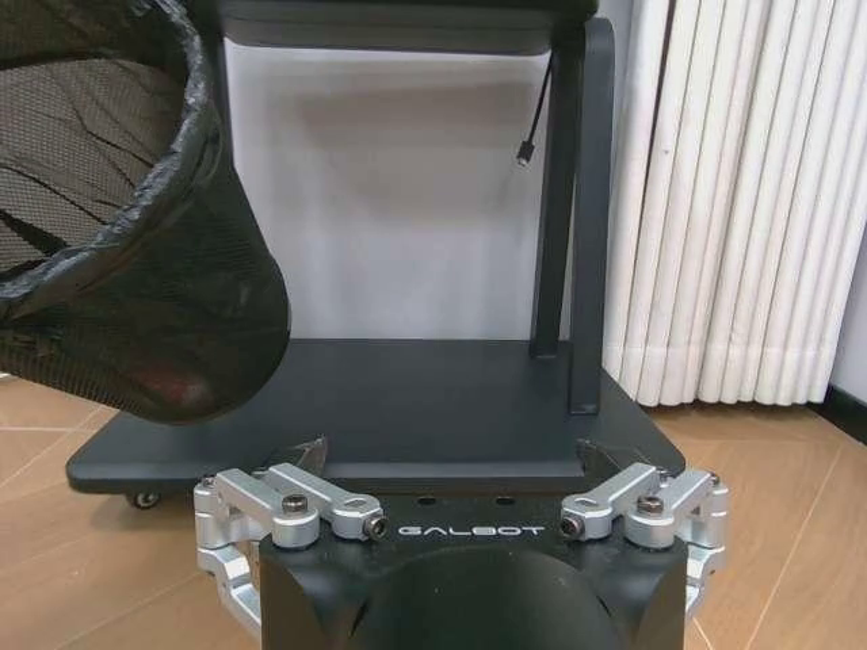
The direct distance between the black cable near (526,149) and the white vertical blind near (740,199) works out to 33 cm.
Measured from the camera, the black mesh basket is 28 cm away.
